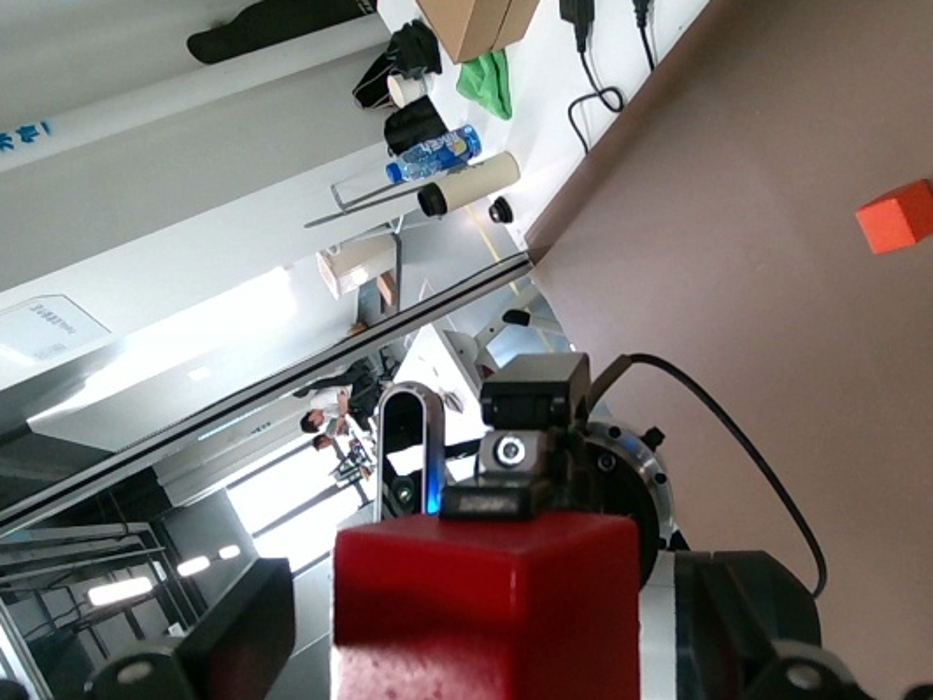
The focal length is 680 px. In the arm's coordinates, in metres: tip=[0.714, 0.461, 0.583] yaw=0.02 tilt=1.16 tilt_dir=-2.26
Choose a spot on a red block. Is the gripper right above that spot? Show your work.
Red block: pixel (483, 632)
Going straight down, the gripper lands at: (500, 576)
Error right in the picture ≈ 0.017 m (measured parallel to the ground, though from here the point appears left of the landing spot)
Error up in the picture ≈ 0.029 m (measured parallel to the ground, though from here the point appears below the landing spot)
Picture right, in the arm's axes = (cos(yaw), sin(yaw)) = (cos(0.02), sin(0.02)) = (1.000, 0.020)
Picture up, in the arm's axes = (-sin(yaw), cos(yaw)) = (-0.020, 1.000)
Move = error right · picture right + error up · picture up = 0.017 · (1.000, 0.020) + 0.029 · (-0.020, 1.000) = (0.016, 0.029) m
New position = tip + move = (0.714, 0.461) + (0.016, 0.029) = (0.730, 0.490) m
Length of the move = √(0.016² + 0.029²) = 0.033 m
Lined up (within 0.02 m)? 0.033 ≥ 0.02, so no
